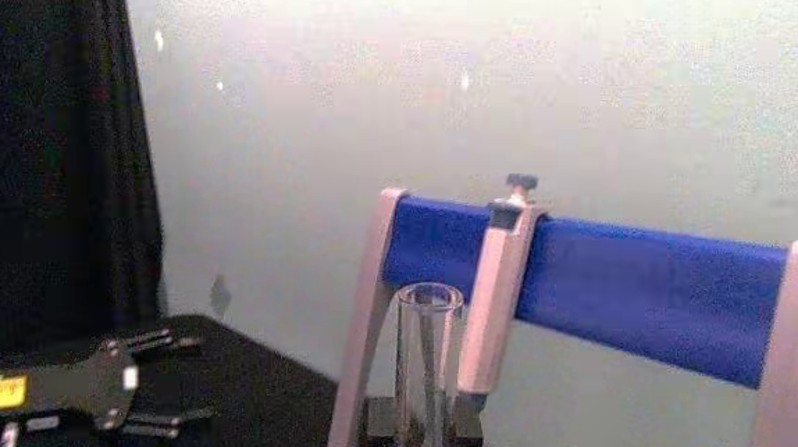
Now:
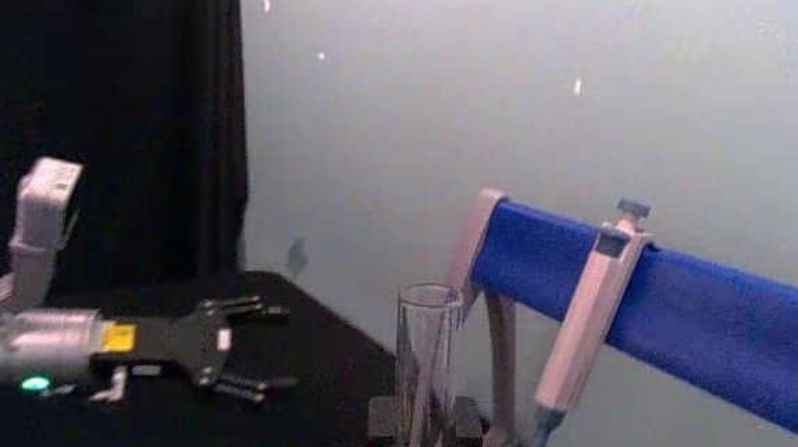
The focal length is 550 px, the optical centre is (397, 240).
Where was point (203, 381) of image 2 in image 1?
[108, 425]
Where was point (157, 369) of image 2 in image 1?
[54, 421]
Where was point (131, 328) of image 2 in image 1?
[21, 380]
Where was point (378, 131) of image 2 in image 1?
[284, 153]
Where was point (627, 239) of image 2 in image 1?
[520, 211]
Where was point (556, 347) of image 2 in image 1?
[468, 330]
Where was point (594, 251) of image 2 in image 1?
[490, 228]
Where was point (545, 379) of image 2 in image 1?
[462, 364]
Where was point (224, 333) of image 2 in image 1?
[130, 372]
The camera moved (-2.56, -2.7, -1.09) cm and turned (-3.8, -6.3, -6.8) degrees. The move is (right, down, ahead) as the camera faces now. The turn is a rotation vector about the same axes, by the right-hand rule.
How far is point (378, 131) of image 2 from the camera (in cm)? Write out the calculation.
Match in image 1: (284, 153)
Lens distortion: small
With the camera's turn undone = (284, 153) rotated by (3.8, 6.3, 6.8) degrees = (358, 108)
Shift in y = 108 - 131 = -23 px
Pixels from centre = 108 - 240 = -132 px
Depth = (focal length × move down - pixels from centre × move ahead) / shift = (550 × (-2.7) - (-132) × (-1.09)) / (-23) = (-1485 - 143.88) / (-23) = -1628.88 / (-23) = 70.8 cm
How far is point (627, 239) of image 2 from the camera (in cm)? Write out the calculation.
Match in image 1: (520, 211)
Lens distortion: small
With the camera's turn undone = (520, 211) rotated by (3.8, 6.3, 6.8) degrees = (591, 192)
Shift in y = 192 - 239 = -47 px
Pixels from centre = 192 - 240 = -48 px
Depth = (focal length × move down - pixels from centre × move ahead) / shift = (550 × (-2.7) - (-48) × (-1.09)) / (-47) = (-1485 - 52.32) / (-47) = -1537.32 / (-47) = 32.7 cm
